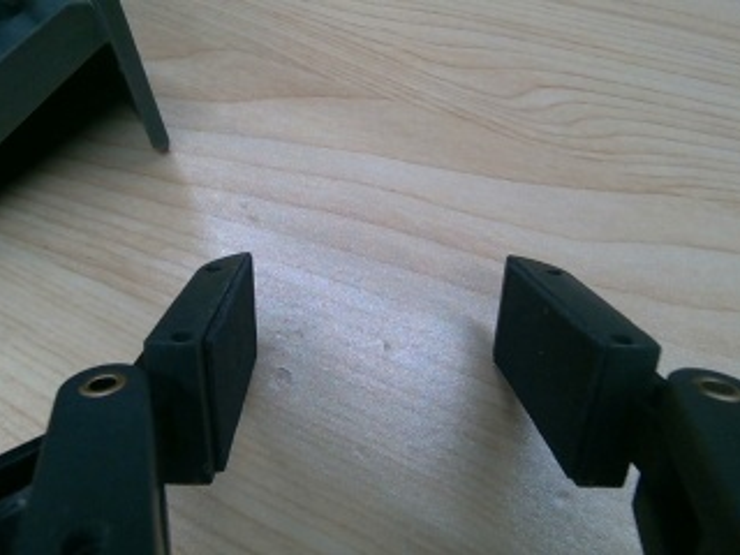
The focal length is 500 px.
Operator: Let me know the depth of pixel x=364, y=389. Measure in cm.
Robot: Depth: 10.4 cm.
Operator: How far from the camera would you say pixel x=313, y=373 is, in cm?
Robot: Approximately 10.4 cm.
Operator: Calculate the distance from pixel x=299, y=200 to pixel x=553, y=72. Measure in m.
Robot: Somewhere around 0.091 m.
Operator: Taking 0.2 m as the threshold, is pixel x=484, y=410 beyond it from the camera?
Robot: No
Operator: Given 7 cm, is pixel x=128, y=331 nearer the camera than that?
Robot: No
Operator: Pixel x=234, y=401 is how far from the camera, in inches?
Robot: Approximately 3.1 in.
